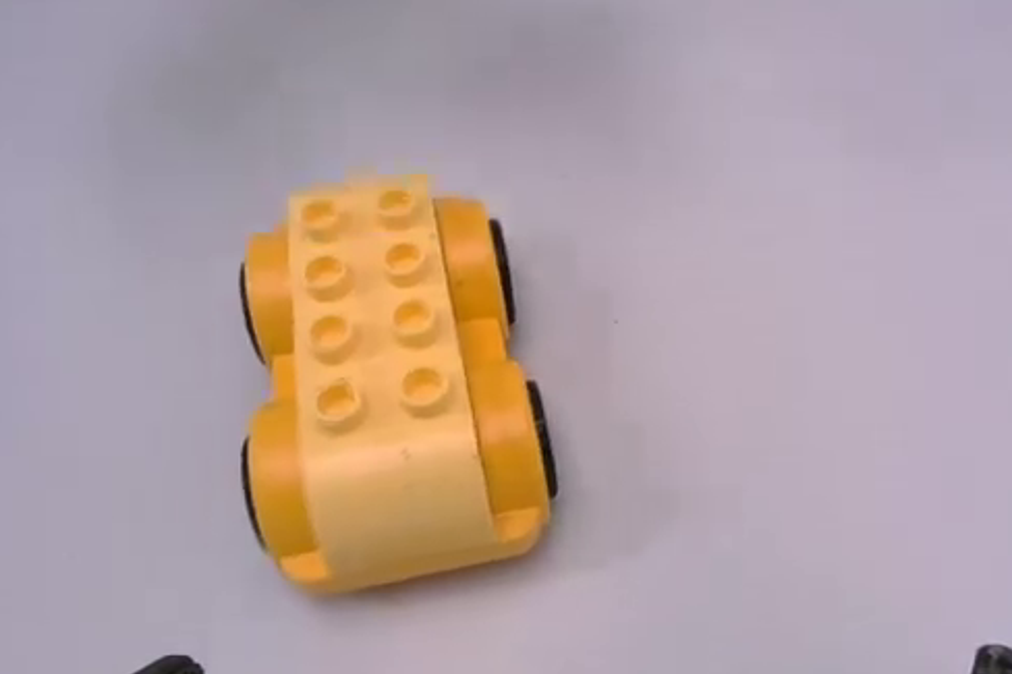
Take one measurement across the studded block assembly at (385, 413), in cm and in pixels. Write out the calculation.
Actual span ≈ 8.6 cm
Opposite edges: (338, 188), (419, 574)
Span in the image = sqrt((419 - 338)^2 + (574 - 188)^2) = 394 px
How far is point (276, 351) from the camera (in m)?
0.179
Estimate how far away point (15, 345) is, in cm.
20.4
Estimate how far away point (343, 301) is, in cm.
16.4
